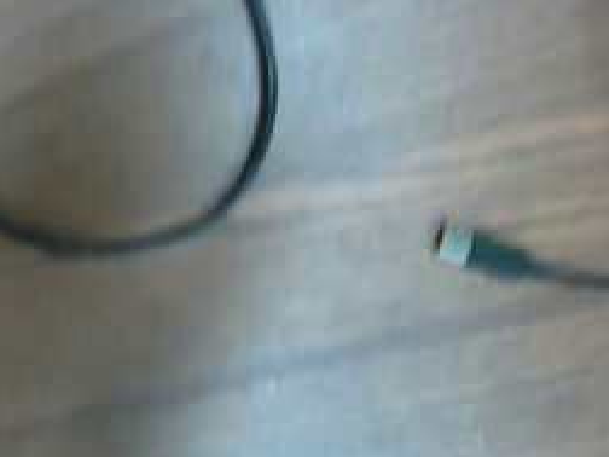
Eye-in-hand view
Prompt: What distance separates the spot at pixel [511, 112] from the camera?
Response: 33.7 centimeters

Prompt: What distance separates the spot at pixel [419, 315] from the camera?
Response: 34.7 centimeters

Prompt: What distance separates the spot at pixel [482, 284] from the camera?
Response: 34.8 centimeters

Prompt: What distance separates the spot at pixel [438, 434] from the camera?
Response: 35.8 centimeters

